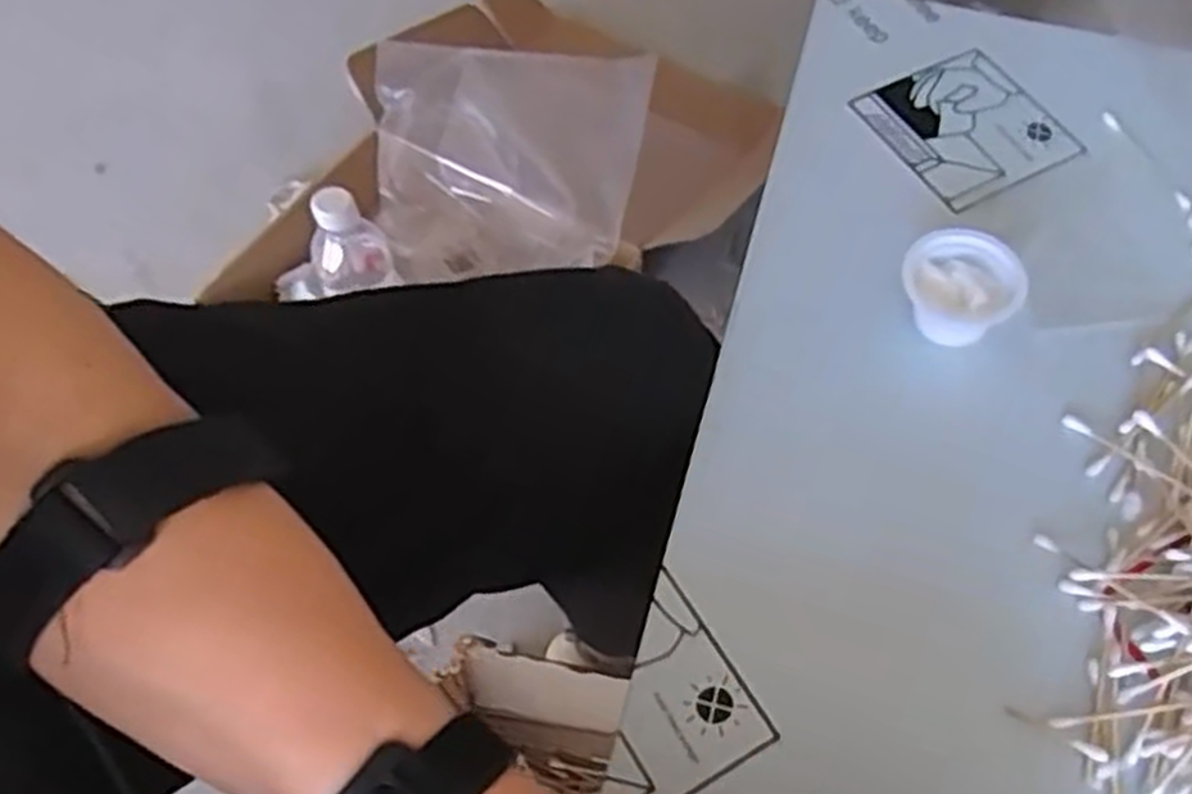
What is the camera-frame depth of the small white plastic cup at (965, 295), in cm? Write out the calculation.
Edges: (902, 287), (1028, 287)
Actual size across the line of sight ≈ 5.8 cm
Size in the image = 1028 − 902 = 126 px
Focal length ≈ 1010 px
Distance from the camera = focal length × actual size / size in the image = 1010 × 5.8 / 126 = 46.5 cm
